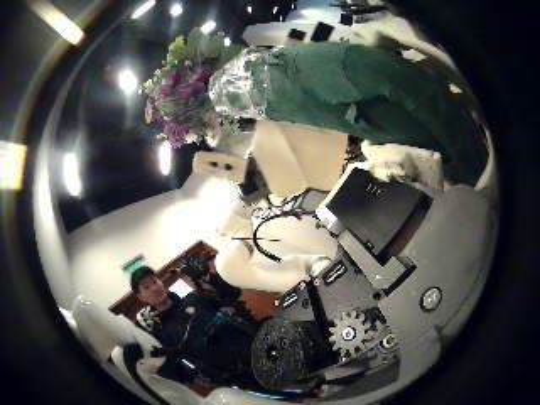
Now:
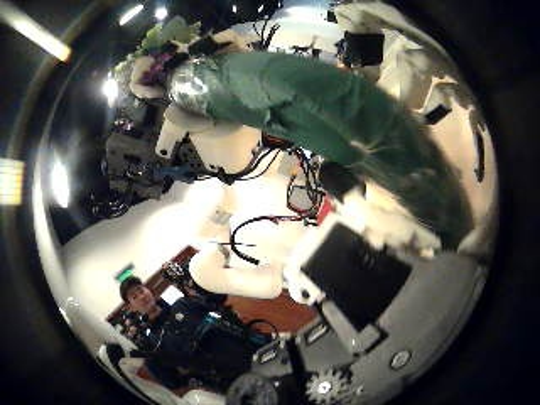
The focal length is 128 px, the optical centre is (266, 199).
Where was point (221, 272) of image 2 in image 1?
[247, 266]
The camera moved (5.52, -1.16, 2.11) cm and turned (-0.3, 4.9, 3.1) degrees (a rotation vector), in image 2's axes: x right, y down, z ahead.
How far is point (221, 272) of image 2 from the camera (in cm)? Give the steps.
Match in image 1: (247, 266)
Lens distortion: too large to triangulate
Depth by eye ≈ 33.5 cm
